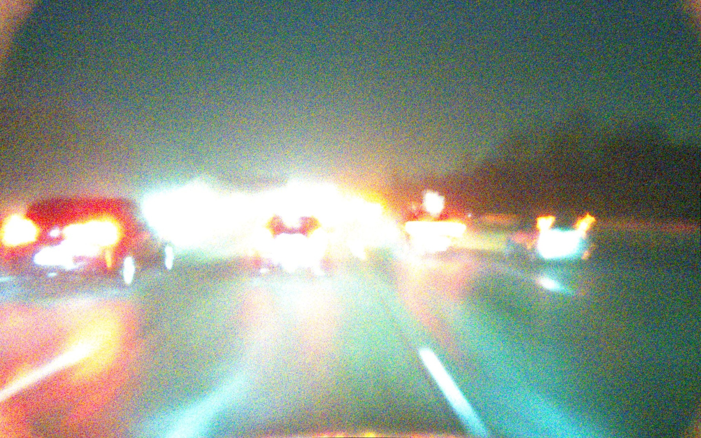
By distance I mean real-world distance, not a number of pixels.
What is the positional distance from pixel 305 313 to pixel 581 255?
10.5m

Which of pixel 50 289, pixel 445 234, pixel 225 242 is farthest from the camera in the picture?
pixel 445 234

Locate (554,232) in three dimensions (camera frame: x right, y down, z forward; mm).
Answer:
(5497, 451, 16386)

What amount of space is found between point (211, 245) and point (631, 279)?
8.90m

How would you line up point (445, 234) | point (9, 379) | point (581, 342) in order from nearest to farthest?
point (9, 379) → point (581, 342) → point (445, 234)

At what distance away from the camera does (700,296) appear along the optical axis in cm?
1057

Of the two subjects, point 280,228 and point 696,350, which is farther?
point 280,228

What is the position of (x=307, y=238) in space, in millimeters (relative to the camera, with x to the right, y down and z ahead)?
(-956, 425, 11468)

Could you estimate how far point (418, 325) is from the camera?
7509 millimetres

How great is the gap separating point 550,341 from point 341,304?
3.23 metres

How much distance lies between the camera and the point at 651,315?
330 inches

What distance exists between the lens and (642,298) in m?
10.2

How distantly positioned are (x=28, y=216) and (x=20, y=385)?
4.11 m

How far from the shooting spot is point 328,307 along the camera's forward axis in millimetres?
8696

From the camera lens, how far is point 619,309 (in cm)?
900

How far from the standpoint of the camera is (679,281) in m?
12.8

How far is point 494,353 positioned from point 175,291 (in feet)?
19.9

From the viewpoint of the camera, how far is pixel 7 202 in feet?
27.4

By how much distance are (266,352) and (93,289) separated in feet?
14.6

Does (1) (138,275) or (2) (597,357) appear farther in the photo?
(1) (138,275)

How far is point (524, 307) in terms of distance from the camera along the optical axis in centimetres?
929

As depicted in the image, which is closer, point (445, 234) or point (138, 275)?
point (138, 275)

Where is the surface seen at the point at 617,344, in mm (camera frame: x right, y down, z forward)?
(2987, 1402, 6727)
